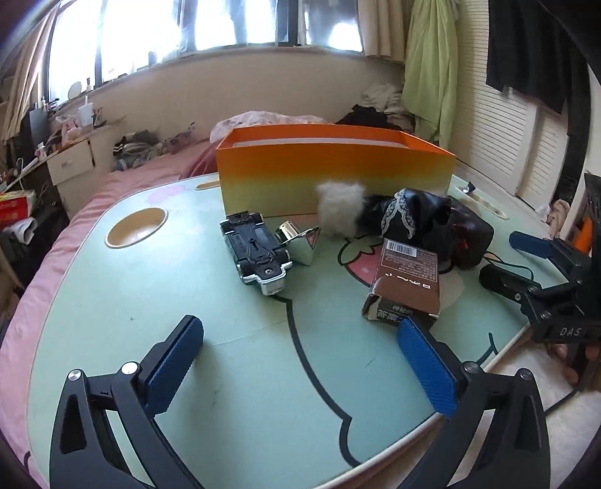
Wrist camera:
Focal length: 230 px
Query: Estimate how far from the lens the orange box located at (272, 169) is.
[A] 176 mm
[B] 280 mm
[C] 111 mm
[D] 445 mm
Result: A
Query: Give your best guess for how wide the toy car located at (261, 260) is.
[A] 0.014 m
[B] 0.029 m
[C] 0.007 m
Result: B
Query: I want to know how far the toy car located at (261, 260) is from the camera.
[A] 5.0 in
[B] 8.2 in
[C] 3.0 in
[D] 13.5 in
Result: A
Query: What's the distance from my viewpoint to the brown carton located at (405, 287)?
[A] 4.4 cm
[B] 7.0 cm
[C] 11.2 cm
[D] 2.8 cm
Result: C
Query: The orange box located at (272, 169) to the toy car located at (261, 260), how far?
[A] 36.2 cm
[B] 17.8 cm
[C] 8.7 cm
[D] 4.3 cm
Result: C
